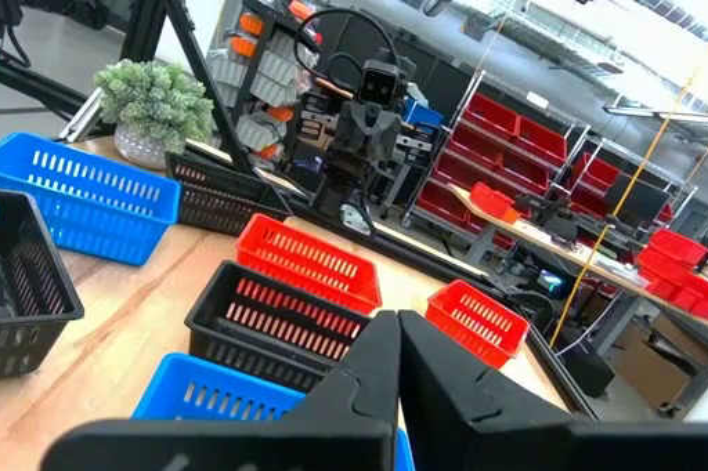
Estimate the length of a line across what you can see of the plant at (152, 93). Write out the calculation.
Physical size ≈ 9.6 cm
Edge pixels: (150, 137), (155, 64)
Apparent size = sqrt((155 - 150)^2 + (137 - 64)^2) = 73 px
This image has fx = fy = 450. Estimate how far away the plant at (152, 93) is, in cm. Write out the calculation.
Depth = focal length * physical size / apparent size = 450 * 9.6 / 73 = 59.2 cm
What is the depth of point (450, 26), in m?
4.443
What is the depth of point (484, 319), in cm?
61.3
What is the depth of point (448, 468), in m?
0.067
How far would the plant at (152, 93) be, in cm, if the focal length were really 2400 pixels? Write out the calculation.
Depth = focal length * physical size / apparent size = 2400 * 9.6 / 73 = 315.6 cm
